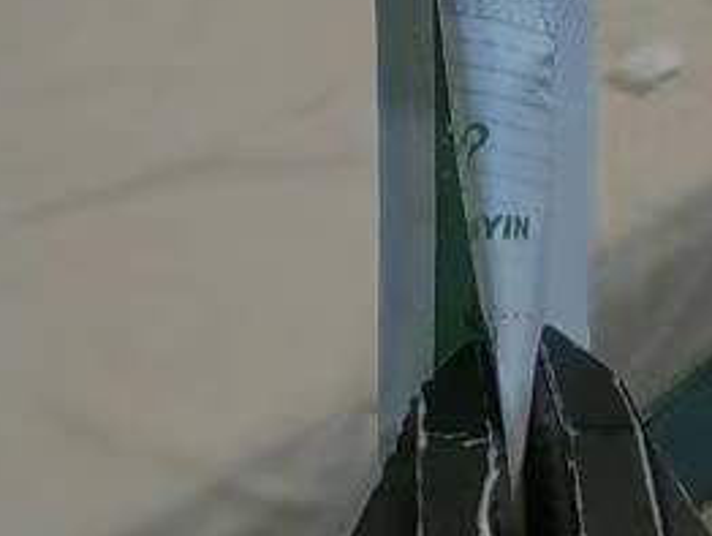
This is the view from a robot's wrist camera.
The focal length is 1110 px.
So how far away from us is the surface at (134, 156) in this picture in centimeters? approx. 90 cm
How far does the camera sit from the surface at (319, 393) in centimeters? approx. 69 cm
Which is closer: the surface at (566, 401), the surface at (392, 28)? the surface at (566, 401)
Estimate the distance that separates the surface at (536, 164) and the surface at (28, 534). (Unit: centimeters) approx. 59 cm
